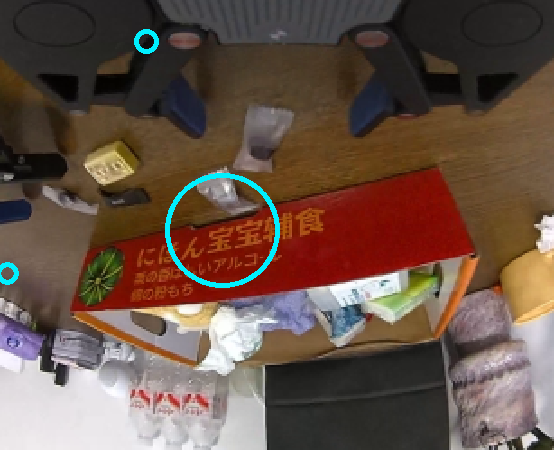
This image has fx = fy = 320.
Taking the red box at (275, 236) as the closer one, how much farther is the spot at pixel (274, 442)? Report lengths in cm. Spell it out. sixteen centimetres
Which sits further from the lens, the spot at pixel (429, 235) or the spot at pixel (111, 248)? the spot at pixel (111, 248)
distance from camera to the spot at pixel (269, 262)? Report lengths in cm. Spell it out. twenty centimetres
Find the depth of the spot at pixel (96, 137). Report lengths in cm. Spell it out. seventeen centimetres
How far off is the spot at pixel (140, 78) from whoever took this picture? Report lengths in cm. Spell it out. seven centimetres
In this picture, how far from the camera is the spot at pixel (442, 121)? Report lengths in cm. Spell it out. seventeen centimetres
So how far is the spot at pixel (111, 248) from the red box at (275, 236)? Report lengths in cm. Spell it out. sixteen centimetres
